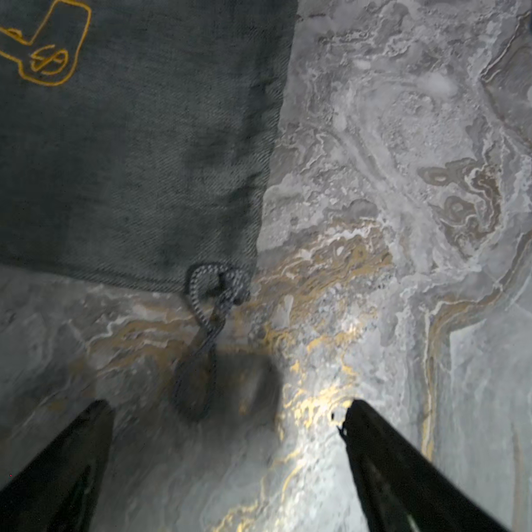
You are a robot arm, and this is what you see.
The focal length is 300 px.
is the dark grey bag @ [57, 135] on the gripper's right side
no
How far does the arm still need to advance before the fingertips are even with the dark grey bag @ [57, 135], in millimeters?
82
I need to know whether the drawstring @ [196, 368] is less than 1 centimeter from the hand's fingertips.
no
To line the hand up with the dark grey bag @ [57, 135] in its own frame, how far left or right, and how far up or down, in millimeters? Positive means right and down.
[-80, -71]
